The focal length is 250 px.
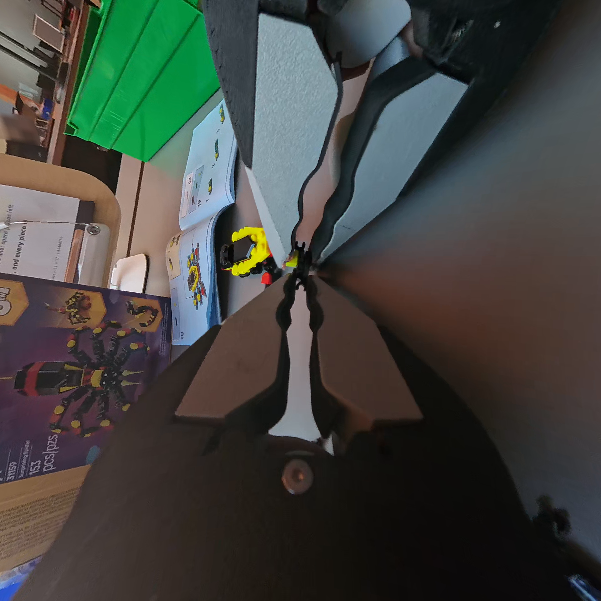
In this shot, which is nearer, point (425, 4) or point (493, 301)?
point (425, 4)

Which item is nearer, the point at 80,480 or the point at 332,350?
the point at 332,350

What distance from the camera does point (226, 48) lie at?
6.8 centimetres

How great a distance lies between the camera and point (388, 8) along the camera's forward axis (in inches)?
2.95

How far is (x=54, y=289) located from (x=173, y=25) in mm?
248

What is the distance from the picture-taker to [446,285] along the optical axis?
0.11 meters

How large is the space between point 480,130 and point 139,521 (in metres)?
0.17

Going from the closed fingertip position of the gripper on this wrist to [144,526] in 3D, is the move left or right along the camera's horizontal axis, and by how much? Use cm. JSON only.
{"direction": "left", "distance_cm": 2.7}

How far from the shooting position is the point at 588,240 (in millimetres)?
83

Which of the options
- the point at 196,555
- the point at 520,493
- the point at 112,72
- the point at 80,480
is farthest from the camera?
the point at 112,72

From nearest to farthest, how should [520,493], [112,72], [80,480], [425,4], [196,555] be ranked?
[196,555]
[425,4]
[520,493]
[80,480]
[112,72]

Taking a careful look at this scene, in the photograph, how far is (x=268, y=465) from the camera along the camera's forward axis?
51 mm

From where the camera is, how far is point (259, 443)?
16.0 cm

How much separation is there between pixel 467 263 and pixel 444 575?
0.10 metres

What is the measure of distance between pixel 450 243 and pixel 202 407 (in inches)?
4.48

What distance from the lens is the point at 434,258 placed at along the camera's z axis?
0.11 m

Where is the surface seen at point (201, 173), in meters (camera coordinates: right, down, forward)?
(-0.108, -0.139, 0.276)

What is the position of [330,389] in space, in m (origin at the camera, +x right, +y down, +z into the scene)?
(0.009, 0.025, 0.071)

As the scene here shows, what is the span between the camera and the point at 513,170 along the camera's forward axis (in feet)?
0.32

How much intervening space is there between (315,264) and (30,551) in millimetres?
278

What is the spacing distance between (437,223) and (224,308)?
167mm

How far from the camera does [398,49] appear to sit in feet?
0.28

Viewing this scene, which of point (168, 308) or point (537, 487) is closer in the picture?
point (537, 487)

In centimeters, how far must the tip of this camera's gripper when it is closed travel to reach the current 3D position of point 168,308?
18.9

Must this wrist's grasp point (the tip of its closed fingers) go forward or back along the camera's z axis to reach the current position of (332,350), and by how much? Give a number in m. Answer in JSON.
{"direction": "back", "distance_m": 0.068}

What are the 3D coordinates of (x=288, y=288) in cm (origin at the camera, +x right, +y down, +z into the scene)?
(-0.6, -0.6, 12.1)

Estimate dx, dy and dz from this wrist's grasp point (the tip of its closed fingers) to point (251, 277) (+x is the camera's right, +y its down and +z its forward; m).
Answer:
(-0.038, -0.003, 0.045)
